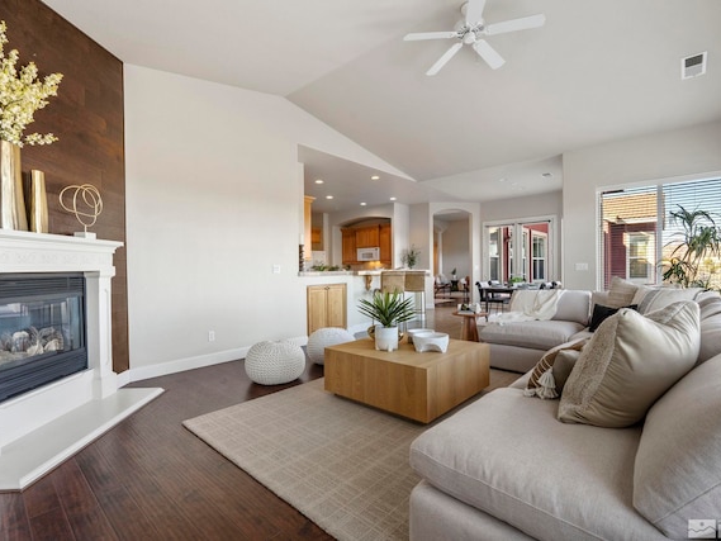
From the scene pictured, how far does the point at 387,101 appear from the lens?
4.82m

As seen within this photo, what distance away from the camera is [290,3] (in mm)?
3043

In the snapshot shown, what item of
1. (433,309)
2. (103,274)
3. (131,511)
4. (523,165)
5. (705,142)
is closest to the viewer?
(131,511)

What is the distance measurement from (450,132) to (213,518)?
17.4ft

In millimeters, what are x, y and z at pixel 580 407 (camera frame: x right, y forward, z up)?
(844, 1372, -524)

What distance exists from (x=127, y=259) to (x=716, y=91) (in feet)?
21.0

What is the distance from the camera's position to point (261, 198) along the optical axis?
4.74 metres

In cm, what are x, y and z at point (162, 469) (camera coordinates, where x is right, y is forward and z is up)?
(-113, 203, -113)

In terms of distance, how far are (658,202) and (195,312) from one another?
6206 millimetres

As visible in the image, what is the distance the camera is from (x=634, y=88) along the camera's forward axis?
12.8 feet

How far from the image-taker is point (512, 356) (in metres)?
3.72

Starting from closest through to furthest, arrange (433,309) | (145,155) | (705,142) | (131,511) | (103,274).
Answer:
1. (131,511)
2. (103,274)
3. (145,155)
4. (705,142)
5. (433,309)

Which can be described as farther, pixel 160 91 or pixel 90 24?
pixel 160 91

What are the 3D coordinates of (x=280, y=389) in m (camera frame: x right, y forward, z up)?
(-0.74, 3.32, -1.11)

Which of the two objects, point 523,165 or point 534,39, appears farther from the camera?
point 523,165

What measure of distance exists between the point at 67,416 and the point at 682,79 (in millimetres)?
6354

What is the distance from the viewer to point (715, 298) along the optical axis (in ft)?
6.65

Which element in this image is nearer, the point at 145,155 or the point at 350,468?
the point at 350,468

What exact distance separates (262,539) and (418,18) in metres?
4.16

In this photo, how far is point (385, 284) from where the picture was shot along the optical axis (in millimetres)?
6384

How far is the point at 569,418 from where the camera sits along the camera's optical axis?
1400mm

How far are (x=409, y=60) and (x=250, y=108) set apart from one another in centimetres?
210

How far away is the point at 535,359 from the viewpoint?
3536mm
